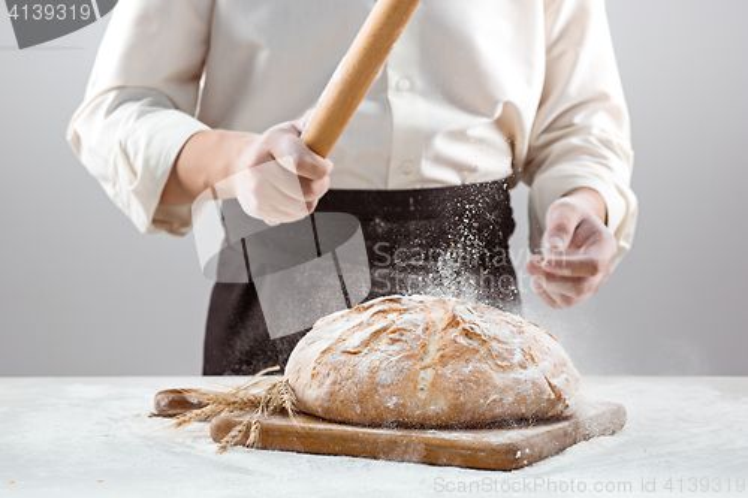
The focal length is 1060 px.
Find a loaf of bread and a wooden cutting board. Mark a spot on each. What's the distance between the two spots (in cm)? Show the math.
Loaf of bread: at (430, 365), depth ≈ 96.2 cm
Wooden cutting board: at (436, 440), depth ≈ 89.5 cm
Difference across the image ≈ 5.6 cm
Depth difference = 96.2 - 89.5 = 6.7 cm
Straight-line distance = √(difference across the image² + depth difference²) = √(5.6² + 6.7²) = 8.7 cm
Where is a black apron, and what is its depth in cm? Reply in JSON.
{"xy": [395, 257], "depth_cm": 126.5}
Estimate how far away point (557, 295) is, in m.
1.19
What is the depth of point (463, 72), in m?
1.33
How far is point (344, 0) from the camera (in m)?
1.29
